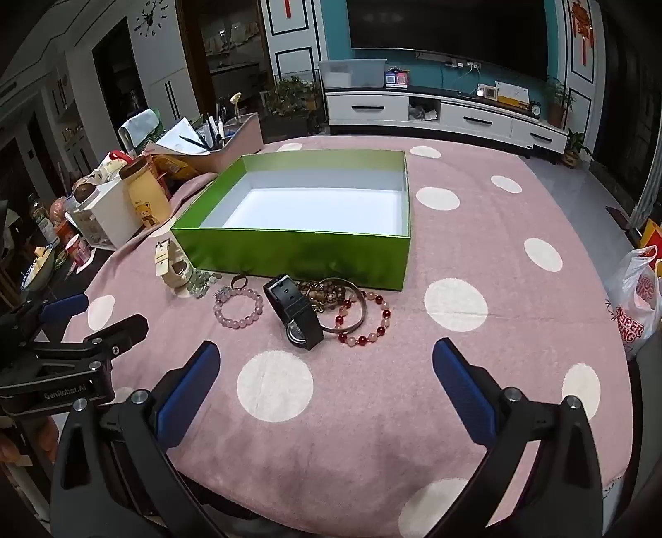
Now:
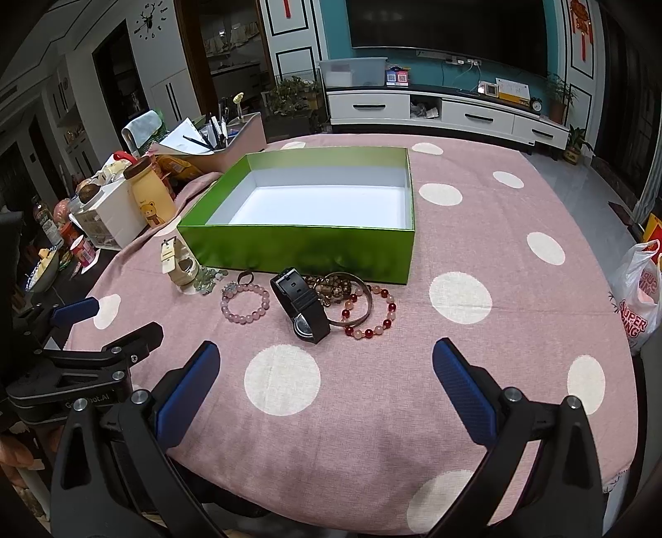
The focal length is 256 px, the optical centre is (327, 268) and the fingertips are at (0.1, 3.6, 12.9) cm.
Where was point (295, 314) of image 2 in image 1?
[288, 320]
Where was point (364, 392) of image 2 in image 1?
[357, 400]
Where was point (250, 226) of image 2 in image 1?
[244, 230]
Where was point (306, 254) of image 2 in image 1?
[300, 259]
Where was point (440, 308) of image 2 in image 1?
[435, 315]
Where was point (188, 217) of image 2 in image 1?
[183, 219]
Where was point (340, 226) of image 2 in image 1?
[335, 232]
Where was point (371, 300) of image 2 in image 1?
[365, 307]
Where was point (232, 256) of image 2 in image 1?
[226, 259]
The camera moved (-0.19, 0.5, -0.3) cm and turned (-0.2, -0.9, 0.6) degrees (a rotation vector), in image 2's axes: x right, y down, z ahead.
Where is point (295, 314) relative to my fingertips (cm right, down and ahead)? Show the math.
Same point in image 1: (288, 320)
Lens distortion: small
Without the rotation = (288, 320) rotated by (0.2, 0.9, -0.6) degrees = (293, 319)
Shift in y = 319 - 314 = 5 px, too small to triangulate
Depth ≈ 25.2 cm
Right of the camera = (x - centre x) * depth / focal length = (295 - 327) * 25.2 / 256 = -3.1 cm
Down from the camera = (y - centre y) * depth / focal length = (314 - 268) * 25.2 / 256 = 4.5 cm
From the fingertips = (right, down, depth) - fingertips = (-3.1, 4.5, 25.2) - (0.1, 3.6, 12.9) = (-3.2, 0.9, 12.3) cm
Would the fingertips close on that exact spot? no
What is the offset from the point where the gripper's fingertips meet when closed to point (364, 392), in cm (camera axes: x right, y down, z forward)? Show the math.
Same point in image 1: (357, 400)
Lens distortion: too large to triangulate
Depth ≈ 19.7 cm
Right of the camera ≈ 3.1 cm
Down from the camera ≈ 10.5 cm
From the fingertips = (right, down, depth) - fingertips = (3.1, 10.5, 19.7) - (0.1, 3.6, 12.9) = (3.0, 6.9, 6.8) cm
Would the fingertips close on that exact spot? no
